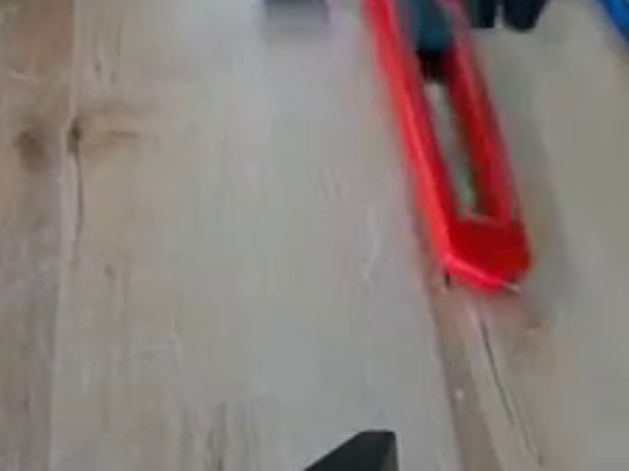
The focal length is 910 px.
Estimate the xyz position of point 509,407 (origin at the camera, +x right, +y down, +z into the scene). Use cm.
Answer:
(4.2, 3.8, 19.3)

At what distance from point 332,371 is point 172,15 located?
0.458 ft

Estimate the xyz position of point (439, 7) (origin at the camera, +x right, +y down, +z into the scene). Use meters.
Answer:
(0.039, -0.069, 0.282)

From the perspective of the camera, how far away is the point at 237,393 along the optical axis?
19.7 cm

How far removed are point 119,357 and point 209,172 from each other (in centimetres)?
6.1

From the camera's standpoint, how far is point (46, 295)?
216 mm

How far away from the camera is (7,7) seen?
293 mm

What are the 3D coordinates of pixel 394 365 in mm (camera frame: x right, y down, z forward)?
(18, 29, 201)

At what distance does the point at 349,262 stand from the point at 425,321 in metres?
0.025

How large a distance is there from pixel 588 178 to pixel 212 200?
10.0 centimetres

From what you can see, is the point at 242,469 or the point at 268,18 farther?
the point at 268,18

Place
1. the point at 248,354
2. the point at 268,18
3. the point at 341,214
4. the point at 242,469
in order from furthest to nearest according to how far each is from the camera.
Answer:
the point at 268,18 → the point at 341,214 → the point at 248,354 → the point at 242,469

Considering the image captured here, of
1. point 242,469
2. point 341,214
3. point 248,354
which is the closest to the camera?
point 242,469

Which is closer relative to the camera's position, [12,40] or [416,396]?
[416,396]

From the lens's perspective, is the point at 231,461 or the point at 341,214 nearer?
the point at 231,461

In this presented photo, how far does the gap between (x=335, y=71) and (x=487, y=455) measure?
0.134m

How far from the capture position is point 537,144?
0.837 feet

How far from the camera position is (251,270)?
0.221 metres

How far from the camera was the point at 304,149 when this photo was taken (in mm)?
251

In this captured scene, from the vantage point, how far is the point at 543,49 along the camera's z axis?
0.287m

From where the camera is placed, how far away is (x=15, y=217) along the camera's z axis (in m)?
0.233

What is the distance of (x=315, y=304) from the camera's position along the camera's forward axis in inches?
8.43

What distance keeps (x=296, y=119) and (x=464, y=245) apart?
0.069m
